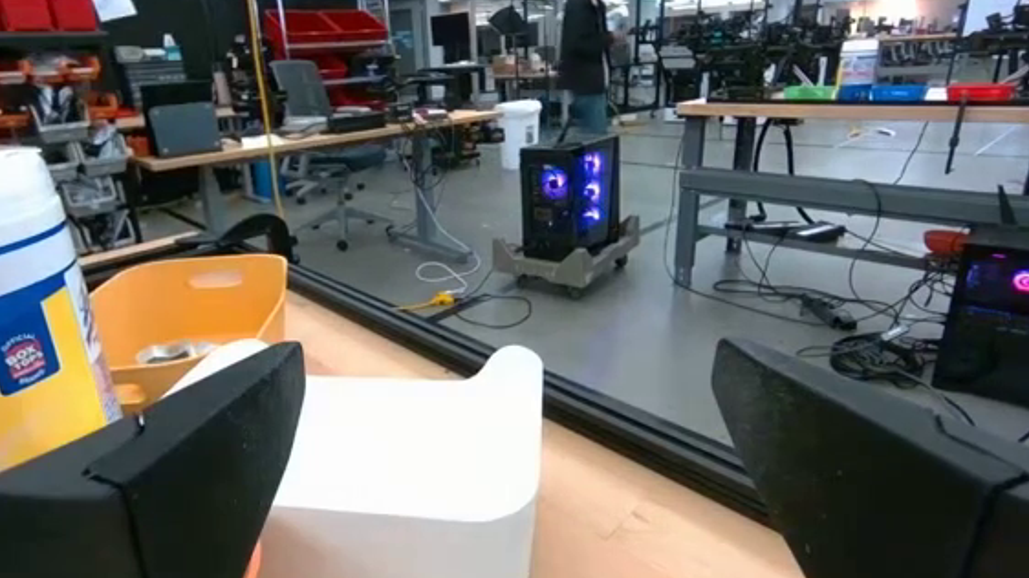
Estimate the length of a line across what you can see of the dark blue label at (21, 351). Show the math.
Physical size ≈ 1.9 cm
Edges: (10, 322), (33, 383)
Size in the image = √((33 − 10)² + (383 − 322)²) = 65 px
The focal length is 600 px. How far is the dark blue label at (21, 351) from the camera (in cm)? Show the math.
Depth = focal length × physical size ÷ size in the image = 600 × 1.9 ÷ 65 = 17.5 cm
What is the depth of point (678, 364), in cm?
206.6
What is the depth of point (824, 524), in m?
0.08
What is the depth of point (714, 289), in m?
2.65
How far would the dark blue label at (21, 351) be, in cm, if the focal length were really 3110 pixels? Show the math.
Depth = focal length × physical size ÷ size in the image = 3110 × 1.9 ÷ 65 = 90.9 cm
